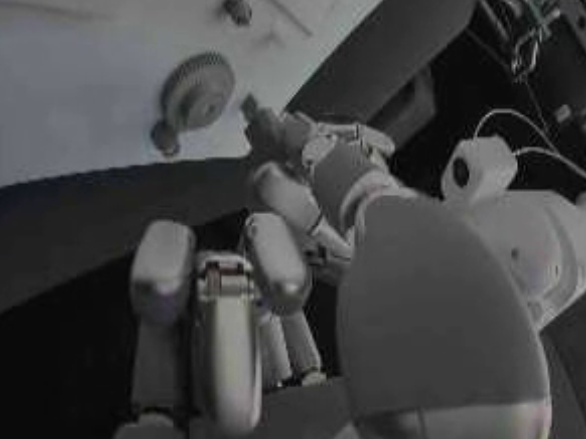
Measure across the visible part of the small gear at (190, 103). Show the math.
Real span ~ 6.5 cm
Opposite edges: (173, 138), (216, 53)
Apparent span = sqrt((216 - 173)**2 + (138 - 53)**2) = 95 px
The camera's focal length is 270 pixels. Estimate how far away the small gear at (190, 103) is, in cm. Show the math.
Depth = focal length * real span / apparent span = 270 * 6.5 / 95 = 18.5 cm
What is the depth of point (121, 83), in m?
0.131
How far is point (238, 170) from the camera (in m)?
0.391
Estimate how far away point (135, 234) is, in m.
0.298
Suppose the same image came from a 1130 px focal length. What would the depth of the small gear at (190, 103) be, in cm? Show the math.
Depth = focal length * real span / apparent span = 1130 * 6.5 / 95 = 77.3 cm
